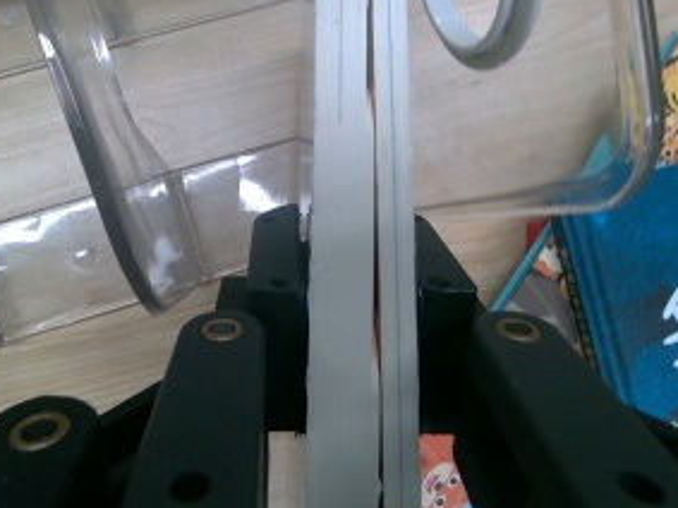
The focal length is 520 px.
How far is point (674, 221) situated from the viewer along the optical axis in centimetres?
20.8

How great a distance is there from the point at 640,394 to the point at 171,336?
0.181 metres

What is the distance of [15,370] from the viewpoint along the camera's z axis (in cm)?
19.4

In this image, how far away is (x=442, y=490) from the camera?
0.671 feet

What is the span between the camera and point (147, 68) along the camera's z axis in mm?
199

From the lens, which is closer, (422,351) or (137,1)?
(422,351)

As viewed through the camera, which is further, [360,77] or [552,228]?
[552,228]

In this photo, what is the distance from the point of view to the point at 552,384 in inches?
2.65

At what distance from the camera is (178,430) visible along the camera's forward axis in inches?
2.21

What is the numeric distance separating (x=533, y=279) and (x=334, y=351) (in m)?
0.152

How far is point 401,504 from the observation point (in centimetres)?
7.3

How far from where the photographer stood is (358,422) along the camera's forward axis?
0.074m

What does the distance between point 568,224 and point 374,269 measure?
0.146 m

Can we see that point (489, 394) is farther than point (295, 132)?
No

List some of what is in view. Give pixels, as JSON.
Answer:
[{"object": "clear plastic book rack", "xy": [75, 180]}]

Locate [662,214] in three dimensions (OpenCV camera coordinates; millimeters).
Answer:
(120, -15, 207)

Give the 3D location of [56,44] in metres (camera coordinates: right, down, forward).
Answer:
(-0.046, -0.035, 0.080)

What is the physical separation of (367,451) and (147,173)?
0.160m
